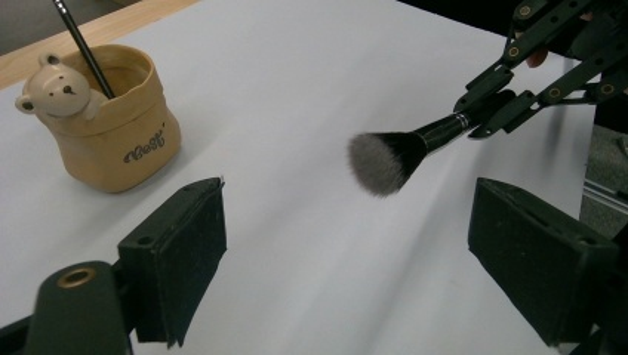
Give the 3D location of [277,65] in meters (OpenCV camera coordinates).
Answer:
(-0.042, -0.127, 0.364)

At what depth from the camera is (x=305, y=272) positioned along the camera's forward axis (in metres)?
0.220

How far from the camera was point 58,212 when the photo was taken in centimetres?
23.3

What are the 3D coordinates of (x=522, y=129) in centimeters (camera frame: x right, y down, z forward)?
(21.3, -5.0, 32.7)

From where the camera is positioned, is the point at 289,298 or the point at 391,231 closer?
the point at 289,298

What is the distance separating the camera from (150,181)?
0.255 meters

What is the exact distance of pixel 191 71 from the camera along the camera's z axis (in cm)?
34.5

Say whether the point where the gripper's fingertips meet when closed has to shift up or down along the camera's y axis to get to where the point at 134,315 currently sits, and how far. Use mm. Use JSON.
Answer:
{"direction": "down", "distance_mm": 20}

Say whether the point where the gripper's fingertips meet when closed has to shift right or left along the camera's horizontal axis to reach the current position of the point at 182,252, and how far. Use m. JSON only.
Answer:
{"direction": "left", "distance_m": 0.039}

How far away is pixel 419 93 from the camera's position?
352 millimetres

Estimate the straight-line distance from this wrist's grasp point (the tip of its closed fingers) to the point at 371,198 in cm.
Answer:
15.3

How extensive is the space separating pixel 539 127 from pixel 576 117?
0.176 ft

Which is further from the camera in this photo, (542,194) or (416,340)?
(542,194)

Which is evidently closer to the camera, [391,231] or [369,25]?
[391,231]

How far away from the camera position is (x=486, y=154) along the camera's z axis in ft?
0.992

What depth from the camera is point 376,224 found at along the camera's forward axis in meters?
0.248

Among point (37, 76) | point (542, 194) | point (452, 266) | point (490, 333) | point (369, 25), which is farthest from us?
point (369, 25)

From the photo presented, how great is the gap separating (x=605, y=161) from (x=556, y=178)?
1259mm

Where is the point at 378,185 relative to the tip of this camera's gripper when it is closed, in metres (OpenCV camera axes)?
(0.014, -0.004, 0.007)

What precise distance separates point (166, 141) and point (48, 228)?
0.328 feet

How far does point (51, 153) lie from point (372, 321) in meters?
0.286

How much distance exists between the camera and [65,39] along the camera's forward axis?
0.396m

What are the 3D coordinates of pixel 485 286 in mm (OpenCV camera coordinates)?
(119, 76, 224)

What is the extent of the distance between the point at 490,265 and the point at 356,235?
0.156 m

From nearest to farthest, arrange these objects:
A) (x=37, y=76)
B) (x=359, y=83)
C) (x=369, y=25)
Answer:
(x=37, y=76) → (x=359, y=83) → (x=369, y=25)

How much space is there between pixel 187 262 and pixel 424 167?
9.81 inches

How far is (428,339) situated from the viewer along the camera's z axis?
0.200m
